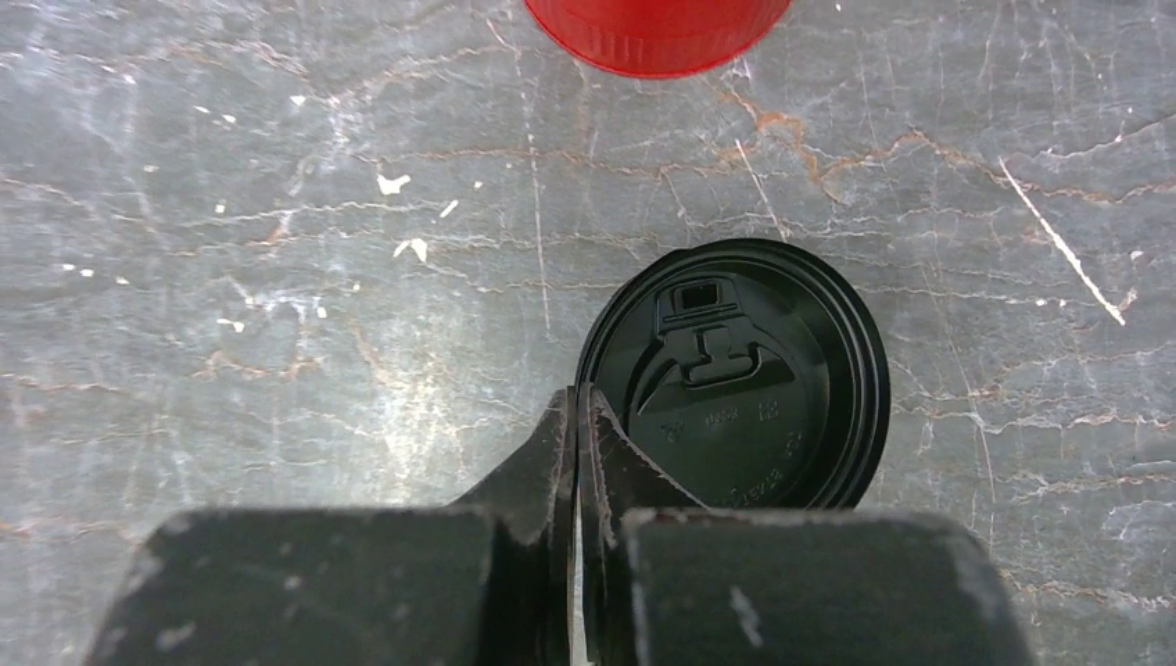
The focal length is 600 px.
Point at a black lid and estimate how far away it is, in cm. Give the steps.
Location: (732, 360)
Opposite edges: (642, 273), (869, 479)
Size in pixels = √((869 − 642)² + (479 − 273)²) = 307 px
Actual size ≈ 8.5 cm
Distance = focal length × actual size ÷ size in pixels = 600 × 8.5 ÷ 307 = 16.6 cm
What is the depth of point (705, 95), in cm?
20.6
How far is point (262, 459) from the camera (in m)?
0.215
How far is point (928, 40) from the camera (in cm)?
20.3
